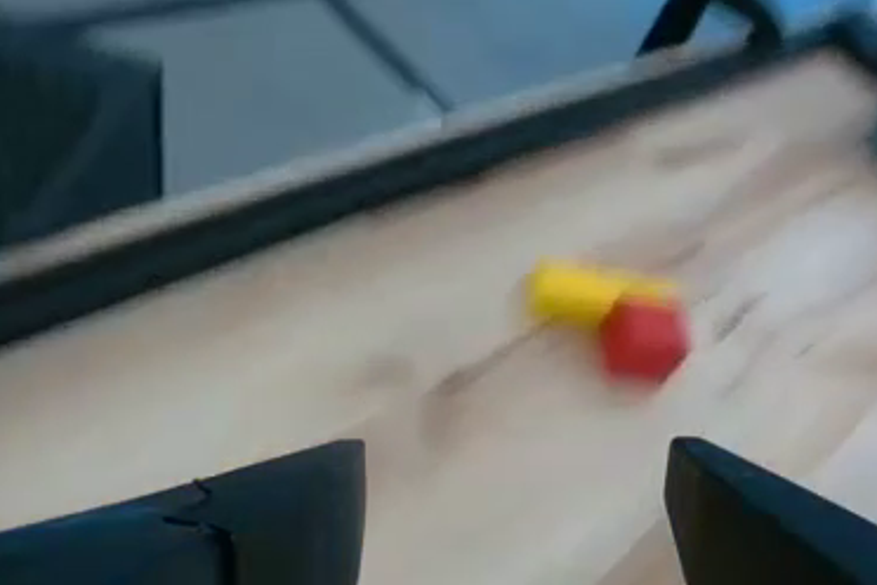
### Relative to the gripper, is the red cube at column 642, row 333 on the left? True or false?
false

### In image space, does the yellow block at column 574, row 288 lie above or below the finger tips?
The yellow block at column 574, row 288 appears above the finger tips in the picture.

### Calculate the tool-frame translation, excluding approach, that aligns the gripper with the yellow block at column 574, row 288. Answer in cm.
Move 4.9 centimetres right and 4.6 centimetres down.

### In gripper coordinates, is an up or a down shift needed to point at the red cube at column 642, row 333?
It's down in the gripper's frame.

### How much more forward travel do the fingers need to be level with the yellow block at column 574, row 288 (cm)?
Approx. 25.8 centimetres.

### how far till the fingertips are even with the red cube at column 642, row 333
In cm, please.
23.1 centimetres ahead.

